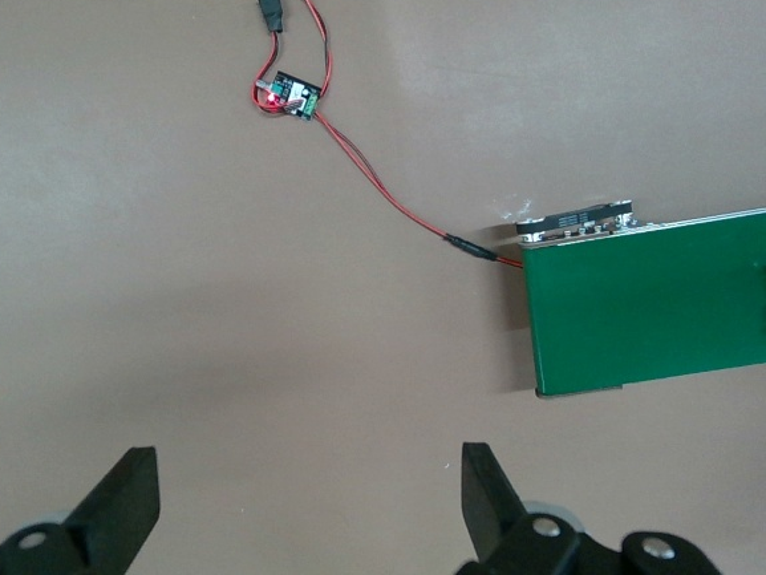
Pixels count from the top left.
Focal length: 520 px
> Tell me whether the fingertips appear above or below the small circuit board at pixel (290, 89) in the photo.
below
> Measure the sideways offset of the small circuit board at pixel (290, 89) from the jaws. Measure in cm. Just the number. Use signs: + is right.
-4.7
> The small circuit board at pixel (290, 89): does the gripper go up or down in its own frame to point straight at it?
up
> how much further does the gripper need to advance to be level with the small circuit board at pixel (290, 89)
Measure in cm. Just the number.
38.1
